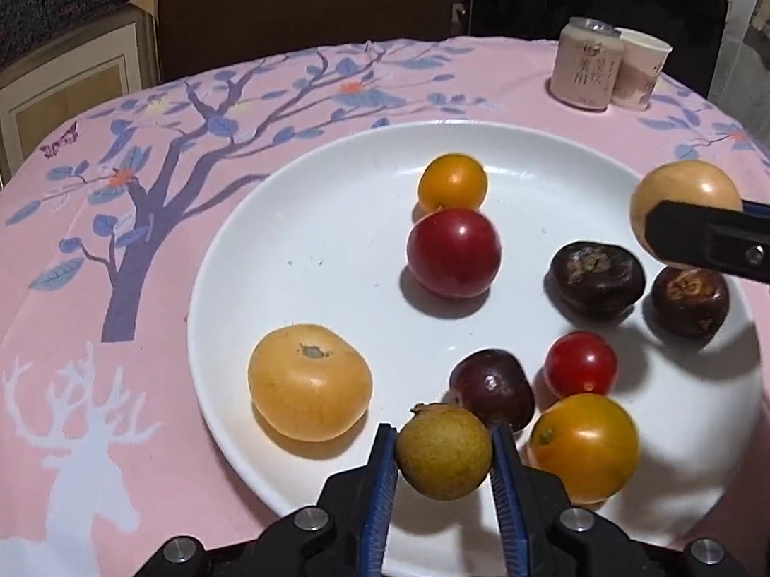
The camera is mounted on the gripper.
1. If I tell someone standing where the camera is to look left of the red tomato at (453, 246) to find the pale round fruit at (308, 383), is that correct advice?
Yes.
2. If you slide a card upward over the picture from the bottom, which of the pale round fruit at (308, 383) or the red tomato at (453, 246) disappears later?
The red tomato.
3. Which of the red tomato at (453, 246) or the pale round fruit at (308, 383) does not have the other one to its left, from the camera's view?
The pale round fruit.
